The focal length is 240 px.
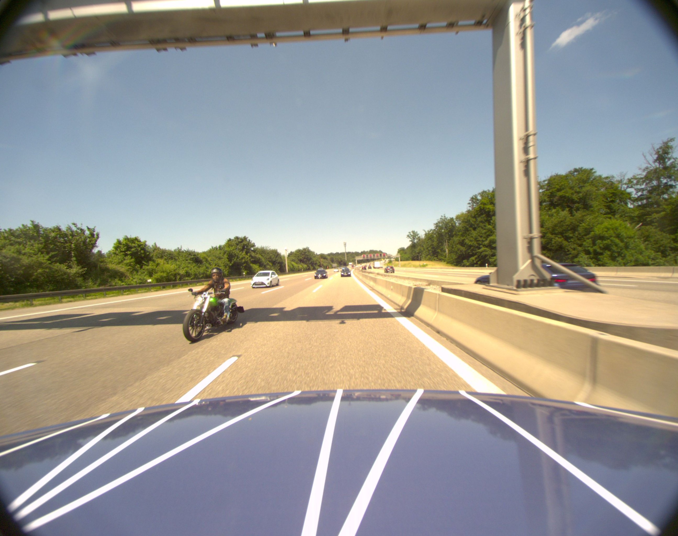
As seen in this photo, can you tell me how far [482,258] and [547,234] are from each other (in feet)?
81.6

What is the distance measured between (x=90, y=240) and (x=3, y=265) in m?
6.76

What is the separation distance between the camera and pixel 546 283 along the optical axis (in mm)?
4111

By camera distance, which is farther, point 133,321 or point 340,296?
point 340,296

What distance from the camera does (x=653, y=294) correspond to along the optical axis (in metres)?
5.29

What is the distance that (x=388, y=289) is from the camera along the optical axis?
11945 mm

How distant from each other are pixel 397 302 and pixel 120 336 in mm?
8706

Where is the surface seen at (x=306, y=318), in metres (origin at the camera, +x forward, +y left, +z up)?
(7.99, 1.12, -1.61)

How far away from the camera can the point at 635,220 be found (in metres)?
54.3

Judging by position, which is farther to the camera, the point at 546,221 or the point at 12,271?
the point at 546,221

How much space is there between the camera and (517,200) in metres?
67.2

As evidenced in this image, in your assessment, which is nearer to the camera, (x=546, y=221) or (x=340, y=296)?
(x=340, y=296)

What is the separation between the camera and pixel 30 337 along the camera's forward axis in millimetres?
6642

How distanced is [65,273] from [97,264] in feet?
13.0

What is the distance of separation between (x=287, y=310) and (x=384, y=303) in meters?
4.23

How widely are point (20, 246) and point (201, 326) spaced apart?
2498 centimetres

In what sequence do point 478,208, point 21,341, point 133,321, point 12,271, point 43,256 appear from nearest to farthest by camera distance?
point 21,341, point 133,321, point 12,271, point 43,256, point 478,208

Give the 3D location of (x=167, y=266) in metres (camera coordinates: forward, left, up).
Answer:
(30.12, 21.82, 0.58)

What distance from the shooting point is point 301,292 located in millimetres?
16729

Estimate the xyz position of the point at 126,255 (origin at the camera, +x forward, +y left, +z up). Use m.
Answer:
(29.66, 26.59, 1.85)

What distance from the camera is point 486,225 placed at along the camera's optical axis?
72.1 m

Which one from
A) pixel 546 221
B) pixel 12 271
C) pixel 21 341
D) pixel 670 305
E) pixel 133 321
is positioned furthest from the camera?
pixel 546 221

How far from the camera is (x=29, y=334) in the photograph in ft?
23.1
